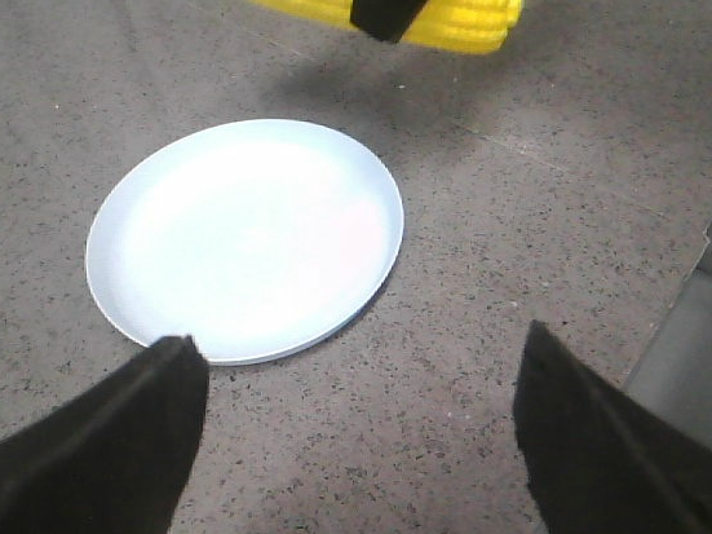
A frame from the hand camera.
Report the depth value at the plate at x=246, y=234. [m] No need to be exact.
0.39
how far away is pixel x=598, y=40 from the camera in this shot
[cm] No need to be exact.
49
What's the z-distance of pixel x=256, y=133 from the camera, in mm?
426
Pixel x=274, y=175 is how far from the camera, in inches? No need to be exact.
16
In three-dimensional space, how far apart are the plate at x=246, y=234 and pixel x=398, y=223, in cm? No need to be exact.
9
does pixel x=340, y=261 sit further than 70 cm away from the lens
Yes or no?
No
